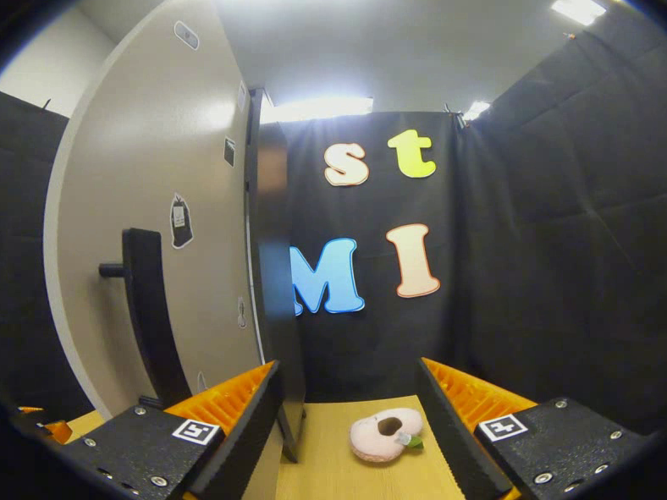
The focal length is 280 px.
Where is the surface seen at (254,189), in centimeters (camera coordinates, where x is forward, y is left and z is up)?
(39.7, 12.3, 10.4)

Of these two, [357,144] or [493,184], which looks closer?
[493,184]

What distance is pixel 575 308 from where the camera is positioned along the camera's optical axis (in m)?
0.449

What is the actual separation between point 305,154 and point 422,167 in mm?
482

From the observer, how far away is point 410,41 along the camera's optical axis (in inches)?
57.17

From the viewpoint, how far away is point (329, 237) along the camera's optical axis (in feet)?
3.125

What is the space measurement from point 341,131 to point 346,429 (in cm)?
122.6

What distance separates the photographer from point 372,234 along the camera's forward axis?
945 mm

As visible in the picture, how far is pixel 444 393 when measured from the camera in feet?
0.338

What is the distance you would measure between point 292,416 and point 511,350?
0.644 metres

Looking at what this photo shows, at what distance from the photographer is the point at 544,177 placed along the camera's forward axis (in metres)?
0.571

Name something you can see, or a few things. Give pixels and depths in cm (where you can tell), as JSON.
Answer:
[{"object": "handle", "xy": [151, 329]}, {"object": "pink toy", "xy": [385, 435], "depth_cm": 42.7}]

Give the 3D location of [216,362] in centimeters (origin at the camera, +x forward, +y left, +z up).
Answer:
(24.6, 12.6, -13.6)

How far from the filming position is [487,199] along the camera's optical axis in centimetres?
82.8

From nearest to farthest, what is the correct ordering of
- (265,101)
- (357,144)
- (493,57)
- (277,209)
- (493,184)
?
(265,101)
(277,209)
(493,184)
(357,144)
(493,57)

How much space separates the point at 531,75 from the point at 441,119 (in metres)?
0.553

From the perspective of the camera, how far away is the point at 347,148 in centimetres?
103.9

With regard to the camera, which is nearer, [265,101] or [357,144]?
[265,101]
